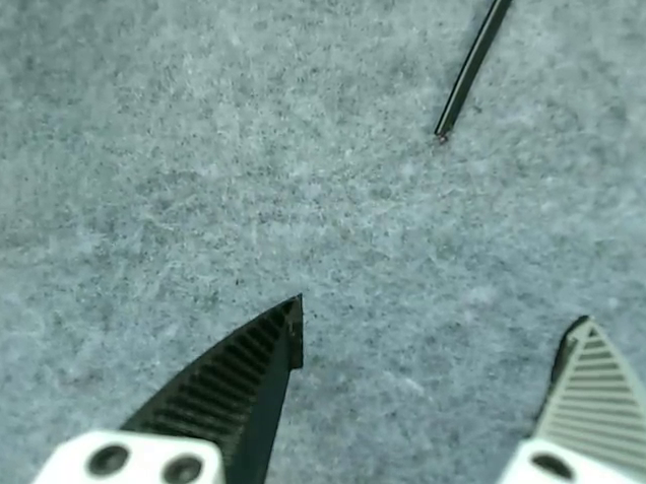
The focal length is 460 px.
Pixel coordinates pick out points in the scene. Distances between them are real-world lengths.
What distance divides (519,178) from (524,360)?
0.158 ft

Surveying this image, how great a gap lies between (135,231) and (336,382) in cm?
7.5

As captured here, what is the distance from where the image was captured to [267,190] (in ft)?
0.435

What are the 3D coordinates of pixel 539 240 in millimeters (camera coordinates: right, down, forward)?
(57, 0, 121)

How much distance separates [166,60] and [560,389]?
0.134 metres

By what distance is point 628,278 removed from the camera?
117 mm

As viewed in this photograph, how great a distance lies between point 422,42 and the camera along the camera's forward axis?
0.415 ft

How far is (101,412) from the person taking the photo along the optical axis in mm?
140

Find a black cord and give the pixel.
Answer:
(471,69)

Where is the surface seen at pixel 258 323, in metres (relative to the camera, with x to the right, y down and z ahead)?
(-0.016, 0.020, 0.113)

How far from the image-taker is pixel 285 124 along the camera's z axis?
132mm

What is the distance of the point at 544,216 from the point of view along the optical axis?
0.395 feet

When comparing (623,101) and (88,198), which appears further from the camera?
(88,198)

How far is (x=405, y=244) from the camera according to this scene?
4.96 inches

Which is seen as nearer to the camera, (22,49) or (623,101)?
(623,101)

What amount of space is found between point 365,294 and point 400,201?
0.028 m

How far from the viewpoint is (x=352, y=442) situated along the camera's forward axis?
0.128 m

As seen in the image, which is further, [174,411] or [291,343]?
[291,343]
